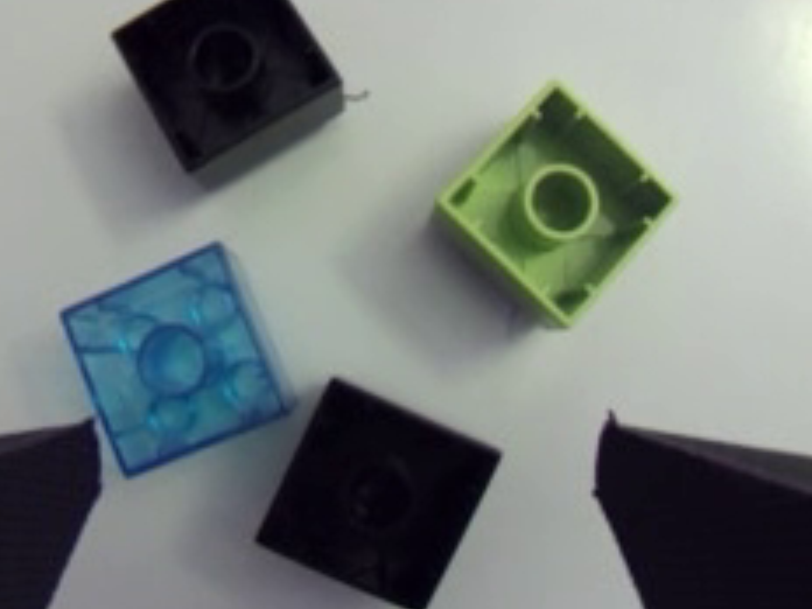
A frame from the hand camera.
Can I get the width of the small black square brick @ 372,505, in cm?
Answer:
Just about 3.2 centimetres.
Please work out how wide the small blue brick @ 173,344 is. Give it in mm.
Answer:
roughly 31 millimetres
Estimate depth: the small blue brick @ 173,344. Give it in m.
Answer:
0.132 metres, roughly.
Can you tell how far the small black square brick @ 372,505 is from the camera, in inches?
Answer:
Its depth is about 5.1 inches.
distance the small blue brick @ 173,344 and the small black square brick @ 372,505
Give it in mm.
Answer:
Approximately 43 millimetres.
